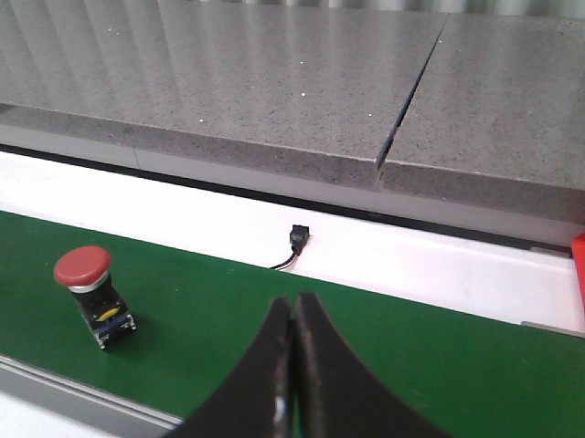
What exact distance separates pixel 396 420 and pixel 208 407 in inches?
1.08

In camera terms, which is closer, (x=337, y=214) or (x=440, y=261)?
(x=440, y=261)

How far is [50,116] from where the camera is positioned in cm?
65.9

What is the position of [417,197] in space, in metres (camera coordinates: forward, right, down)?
(0.518, 0.147, -0.013)

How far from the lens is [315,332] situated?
9.2 centimetres

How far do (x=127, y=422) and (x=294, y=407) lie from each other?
0.953 ft

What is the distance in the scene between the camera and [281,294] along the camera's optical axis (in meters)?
0.38

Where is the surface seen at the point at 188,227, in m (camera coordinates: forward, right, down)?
(0.570, -0.128, 0.024)

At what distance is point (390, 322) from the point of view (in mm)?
352

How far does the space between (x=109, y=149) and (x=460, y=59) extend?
558 mm

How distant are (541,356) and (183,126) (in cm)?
46.2

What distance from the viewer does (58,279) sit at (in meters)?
0.30

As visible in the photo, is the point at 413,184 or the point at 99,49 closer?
the point at 413,184

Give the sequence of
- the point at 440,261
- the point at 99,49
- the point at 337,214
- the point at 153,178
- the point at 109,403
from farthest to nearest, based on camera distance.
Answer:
the point at 99,49 → the point at 153,178 → the point at 337,214 → the point at 440,261 → the point at 109,403

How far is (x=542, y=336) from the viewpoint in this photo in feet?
1.10

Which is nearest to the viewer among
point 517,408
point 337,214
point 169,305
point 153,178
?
point 517,408

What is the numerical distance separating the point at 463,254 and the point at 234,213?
283 millimetres

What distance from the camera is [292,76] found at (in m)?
0.70

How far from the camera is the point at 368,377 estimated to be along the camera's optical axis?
0.08 metres

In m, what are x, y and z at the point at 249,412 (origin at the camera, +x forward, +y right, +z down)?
(0.066, -0.006, 0.030)

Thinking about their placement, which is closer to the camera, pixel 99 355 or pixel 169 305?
pixel 99 355

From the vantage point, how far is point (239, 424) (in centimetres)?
6.3

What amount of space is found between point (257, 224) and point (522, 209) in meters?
0.30
